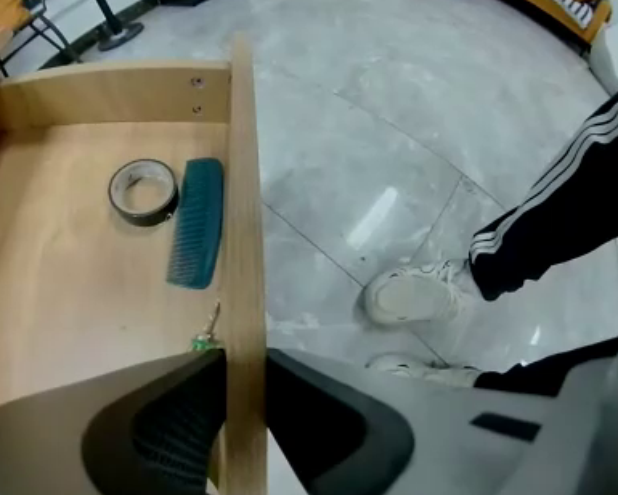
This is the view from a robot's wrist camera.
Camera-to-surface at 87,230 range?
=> 122 millimeters
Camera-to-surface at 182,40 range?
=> 785 millimeters
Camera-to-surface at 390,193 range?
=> 563 millimeters
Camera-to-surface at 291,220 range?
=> 517 millimeters
